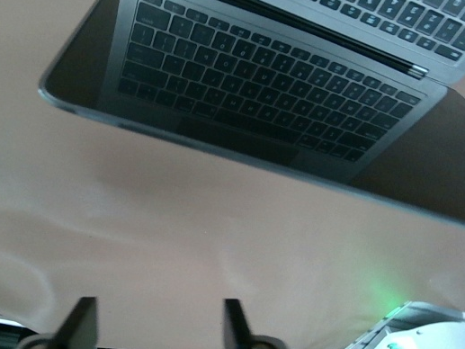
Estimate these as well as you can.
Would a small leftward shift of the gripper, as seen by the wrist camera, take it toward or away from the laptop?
Away from.

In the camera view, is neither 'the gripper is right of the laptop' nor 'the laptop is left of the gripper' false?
No.

